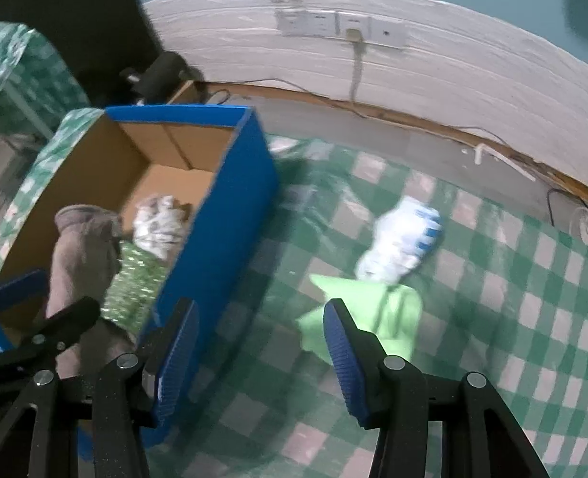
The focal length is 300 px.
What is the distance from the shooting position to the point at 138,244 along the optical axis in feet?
0.884

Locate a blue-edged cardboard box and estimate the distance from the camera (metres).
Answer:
[223, 189], 0.211 metres

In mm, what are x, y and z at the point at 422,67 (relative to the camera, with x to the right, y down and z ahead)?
(348, -437, 623)

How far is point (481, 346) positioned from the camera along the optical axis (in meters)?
0.236

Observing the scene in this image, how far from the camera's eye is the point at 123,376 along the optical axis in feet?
0.210

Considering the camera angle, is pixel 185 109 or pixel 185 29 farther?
pixel 185 29

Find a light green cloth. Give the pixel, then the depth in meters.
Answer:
(397, 309), 0.238 meters

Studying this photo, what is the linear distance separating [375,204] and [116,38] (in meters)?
0.953

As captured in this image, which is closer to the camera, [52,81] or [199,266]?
[199,266]

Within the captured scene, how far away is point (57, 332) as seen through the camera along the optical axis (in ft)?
0.343

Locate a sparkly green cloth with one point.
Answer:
[134, 281]

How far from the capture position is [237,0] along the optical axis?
0.616 m

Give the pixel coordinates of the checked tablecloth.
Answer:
(511,304)

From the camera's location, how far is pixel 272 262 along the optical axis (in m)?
0.275

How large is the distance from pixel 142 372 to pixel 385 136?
869 mm

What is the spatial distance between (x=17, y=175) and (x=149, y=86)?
40.68 inches

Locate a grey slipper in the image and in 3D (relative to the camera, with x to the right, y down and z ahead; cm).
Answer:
[81, 247], at (-20.9, 0.9, 23.6)

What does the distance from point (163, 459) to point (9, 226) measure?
1.686 feet

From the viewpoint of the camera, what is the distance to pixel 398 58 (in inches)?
24.85

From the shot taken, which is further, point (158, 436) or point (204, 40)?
point (204, 40)

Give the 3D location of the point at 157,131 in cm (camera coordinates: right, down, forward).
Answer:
(-15.8, -12.7, 30.3)

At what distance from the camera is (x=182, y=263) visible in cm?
18.1
